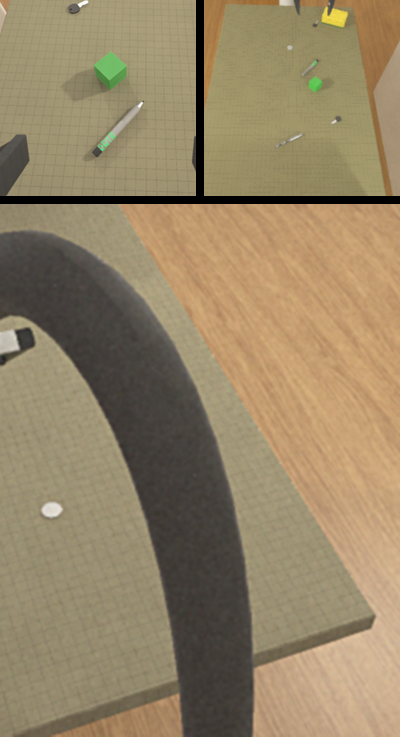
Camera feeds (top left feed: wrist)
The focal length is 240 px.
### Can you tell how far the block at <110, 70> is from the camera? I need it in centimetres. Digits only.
35.4

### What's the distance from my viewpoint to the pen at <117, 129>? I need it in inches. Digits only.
13.6

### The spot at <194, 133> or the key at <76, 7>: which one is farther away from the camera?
key at <76, 7>

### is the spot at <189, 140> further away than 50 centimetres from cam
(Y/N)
N

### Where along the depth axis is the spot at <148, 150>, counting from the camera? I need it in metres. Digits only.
0.341

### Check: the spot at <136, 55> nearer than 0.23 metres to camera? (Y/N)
N

